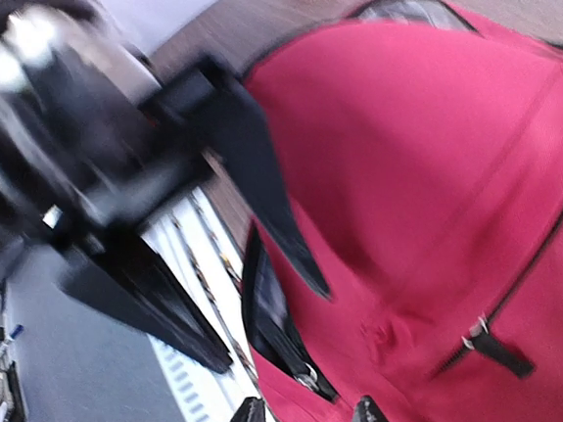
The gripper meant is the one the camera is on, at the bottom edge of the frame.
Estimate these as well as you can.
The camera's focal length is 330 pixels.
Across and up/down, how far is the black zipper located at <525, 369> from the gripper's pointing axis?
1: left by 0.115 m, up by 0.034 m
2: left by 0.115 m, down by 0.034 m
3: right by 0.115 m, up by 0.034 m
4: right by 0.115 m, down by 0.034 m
4: right by 0.115 m, down by 0.034 m
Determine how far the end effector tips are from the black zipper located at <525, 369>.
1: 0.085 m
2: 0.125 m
2: 0.125 m
